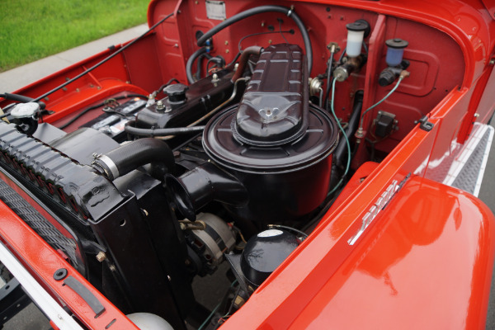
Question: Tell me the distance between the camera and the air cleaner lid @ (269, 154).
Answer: 1050 millimetres

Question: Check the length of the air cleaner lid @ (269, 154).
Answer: 280 millimetres

